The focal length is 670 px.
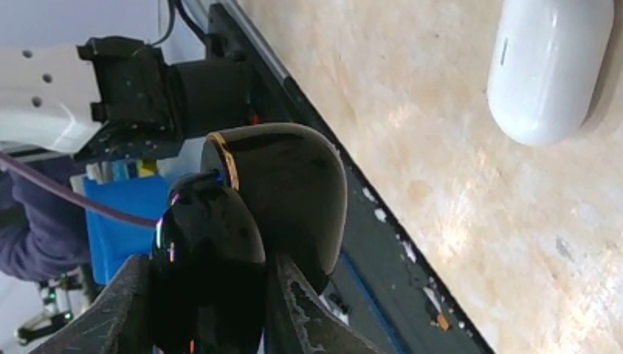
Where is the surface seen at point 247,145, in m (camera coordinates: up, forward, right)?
(0.007, 0.140, -0.014)

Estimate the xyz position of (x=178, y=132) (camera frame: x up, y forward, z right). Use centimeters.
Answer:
(3.4, 50.9, -10.3)

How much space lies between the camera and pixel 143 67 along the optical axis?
0.488m

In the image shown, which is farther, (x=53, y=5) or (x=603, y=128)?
(x=53, y=5)

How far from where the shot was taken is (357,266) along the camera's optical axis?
1.451 feet

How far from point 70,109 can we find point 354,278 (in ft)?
0.725

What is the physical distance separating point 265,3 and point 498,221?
0.916ft

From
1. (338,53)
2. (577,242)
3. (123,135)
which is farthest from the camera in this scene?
(123,135)

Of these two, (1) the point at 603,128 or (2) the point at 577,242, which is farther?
(2) the point at 577,242

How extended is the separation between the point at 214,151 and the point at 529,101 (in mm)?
143

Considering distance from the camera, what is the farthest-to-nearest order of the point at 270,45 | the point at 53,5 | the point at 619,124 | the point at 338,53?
the point at 53,5
the point at 270,45
the point at 338,53
the point at 619,124

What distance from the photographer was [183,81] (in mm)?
515

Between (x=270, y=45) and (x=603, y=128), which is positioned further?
(x=270, y=45)

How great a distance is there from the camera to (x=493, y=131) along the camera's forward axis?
0.299 meters

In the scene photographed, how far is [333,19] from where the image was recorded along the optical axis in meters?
0.414

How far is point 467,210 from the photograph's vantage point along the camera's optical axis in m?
0.329

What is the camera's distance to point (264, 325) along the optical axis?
13.8 cm

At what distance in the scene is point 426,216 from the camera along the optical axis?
0.362 m

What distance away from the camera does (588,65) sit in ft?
0.760

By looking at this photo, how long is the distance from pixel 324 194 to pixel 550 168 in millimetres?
157

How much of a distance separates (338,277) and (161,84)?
19.4 cm

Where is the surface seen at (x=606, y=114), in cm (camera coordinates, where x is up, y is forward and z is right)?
(2.2, 24.4, 10.1)

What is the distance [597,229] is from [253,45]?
348 millimetres
